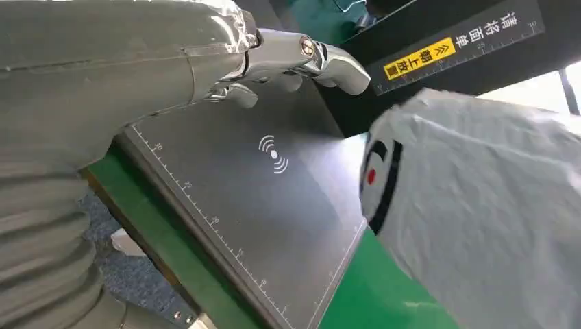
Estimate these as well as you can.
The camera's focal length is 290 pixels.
depth of the point at 215,116
It's roughly 35.6 cm from the lens.
How far into the scene is the point at 159,128, counting from the camera?
It's 30.3 cm away.
Would you say the point at 495,82 is behind the point at 338,139, depth-wise, from the camera's view?
no
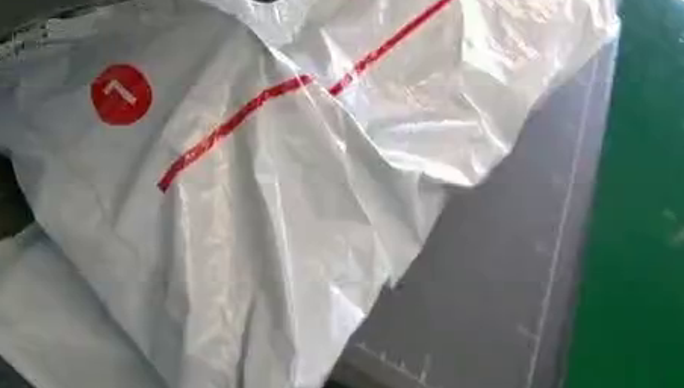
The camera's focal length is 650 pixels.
depth of the crinkled parcel at 297,173
It's roughly 19.2 cm from the lens.
How far into the scene is the point at 486,223, counting from the camera?
It's 30.7 cm away.
